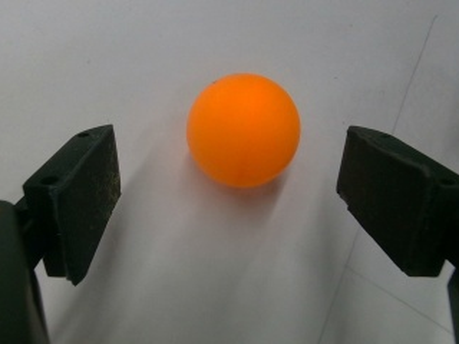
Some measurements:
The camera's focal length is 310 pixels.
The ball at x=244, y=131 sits 9.5 cm from the camera.
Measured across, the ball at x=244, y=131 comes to 3.8 cm.
